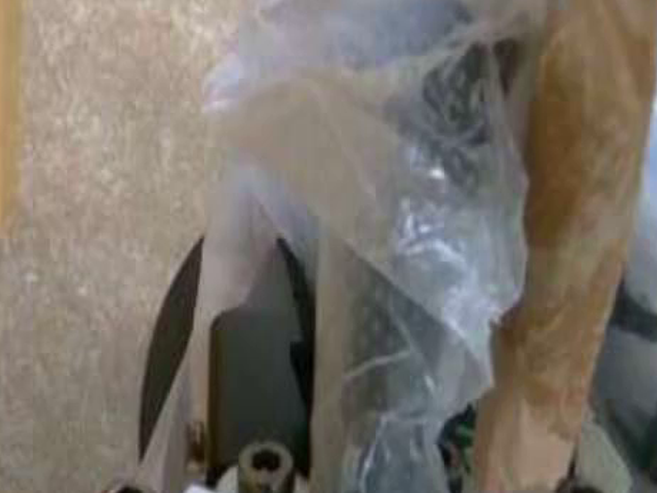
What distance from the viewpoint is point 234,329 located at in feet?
0.397

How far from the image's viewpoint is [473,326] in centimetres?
10.0

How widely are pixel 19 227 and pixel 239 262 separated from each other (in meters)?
0.370

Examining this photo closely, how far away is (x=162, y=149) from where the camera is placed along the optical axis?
0.523 meters

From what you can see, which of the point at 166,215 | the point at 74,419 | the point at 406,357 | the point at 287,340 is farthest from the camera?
the point at 166,215

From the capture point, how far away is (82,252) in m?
0.467

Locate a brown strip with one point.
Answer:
[582, 140]

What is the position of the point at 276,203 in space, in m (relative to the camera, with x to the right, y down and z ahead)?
(-0.010, -0.006, 0.131)

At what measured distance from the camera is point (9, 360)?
419 millimetres

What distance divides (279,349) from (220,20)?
50.1cm

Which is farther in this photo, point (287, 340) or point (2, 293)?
point (2, 293)

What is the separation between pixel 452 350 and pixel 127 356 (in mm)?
388

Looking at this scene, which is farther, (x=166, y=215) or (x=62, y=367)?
(x=166, y=215)

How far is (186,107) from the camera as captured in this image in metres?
0.544

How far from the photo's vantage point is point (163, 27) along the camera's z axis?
0.563 m

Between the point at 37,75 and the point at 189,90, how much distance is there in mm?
116

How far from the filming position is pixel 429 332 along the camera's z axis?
0.099 meters

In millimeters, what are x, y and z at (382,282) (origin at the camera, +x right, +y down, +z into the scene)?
(7, 4, 100)
